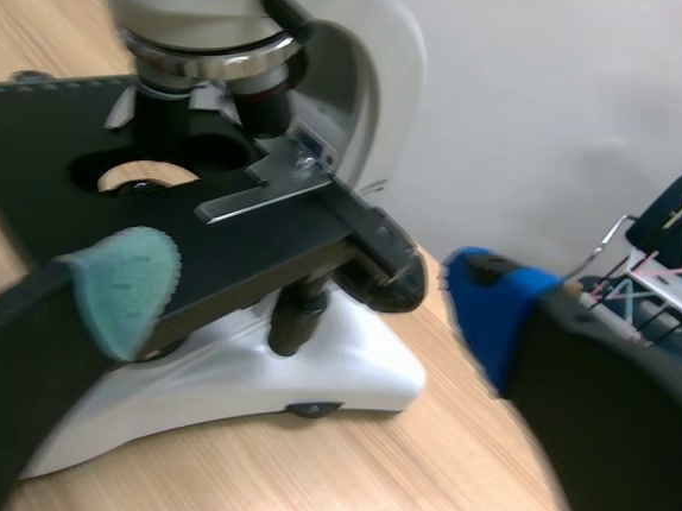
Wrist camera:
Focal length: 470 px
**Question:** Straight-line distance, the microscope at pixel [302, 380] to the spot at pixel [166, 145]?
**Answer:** About 7.3 inches.

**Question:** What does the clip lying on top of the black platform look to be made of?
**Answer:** Shiny metal.

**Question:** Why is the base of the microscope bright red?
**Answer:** It isn't red; it's white.

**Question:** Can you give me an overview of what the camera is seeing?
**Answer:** A microscope with a white base and a black stage sits on a light wood-grain surface in front of a pale wall. Two dark gripper fingers, one with a teal tip and one with a blue tip, reach in from the lower corners. At the right edge there is a partly visible cluster of dark, metallic and pink items.

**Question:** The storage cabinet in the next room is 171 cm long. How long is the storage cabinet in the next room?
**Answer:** The storage cabinet in the next room is 171 cm long.

